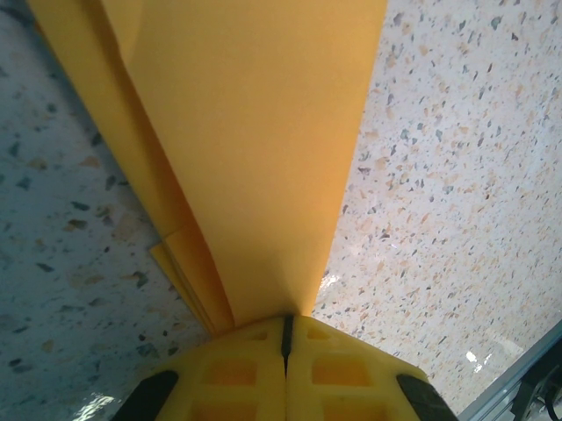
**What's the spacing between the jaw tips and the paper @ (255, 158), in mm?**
My estimate: 53 mm.

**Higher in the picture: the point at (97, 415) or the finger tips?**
The finger tips are higher in the picture.

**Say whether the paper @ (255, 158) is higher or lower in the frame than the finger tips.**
In the frame, the paper @ (255, 158) appears higher than the finger tips.

